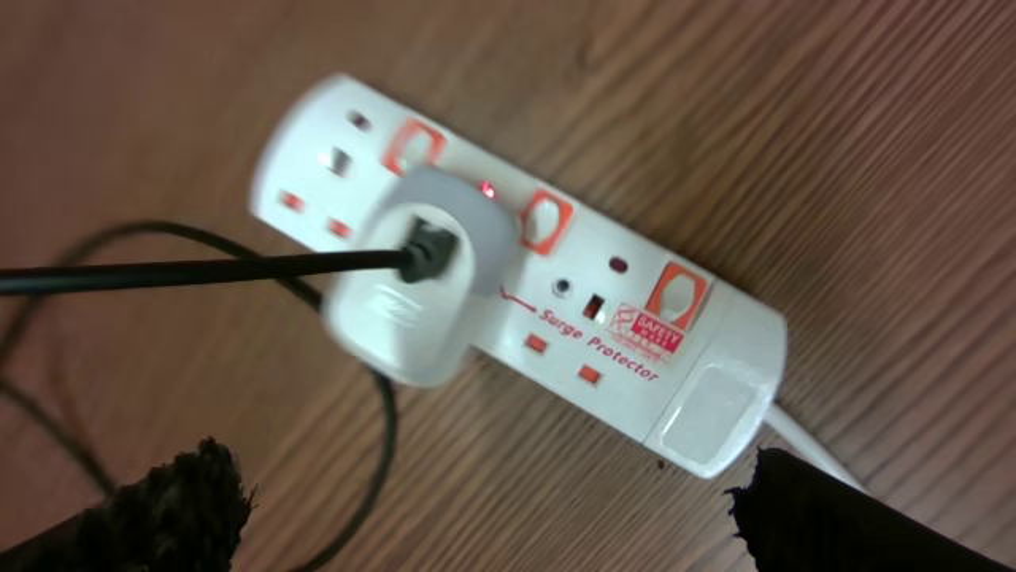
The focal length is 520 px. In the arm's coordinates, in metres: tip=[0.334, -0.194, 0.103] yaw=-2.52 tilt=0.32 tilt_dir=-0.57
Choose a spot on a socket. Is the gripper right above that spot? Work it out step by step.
Socket: pixel (635, 324)
Going straight down, the gripper lands at: (537, 343)
Gap right in the image ≈ 0.035 m
Gap up in the image ≈ 0.008 m
Image right, in the arm's axes = (cos(yaw), sin(yaw)) = (cos(-2.52), sin(-2.52)) = (-0.813, -0.582)
Image up, in the arm's axes = (-sin(yaw), cos(yaw)) = (0.582, -0.813)
Move = gap right · image right + gap up · image up = 0.035 · (-0.813, -0.582) + 0.008 · (0.582, -0.813) = (-0.024, -0.027) m
Goal = tip + move = (0.334, -0.194) + (-0.024, -0.027) = (0.310, -0.221) m
Length of the move = √((-0.024)² + (-0.027)²) = 0.036 m
Lined up (within 0.02 m)? 0.036 ≥ 0.02, so no
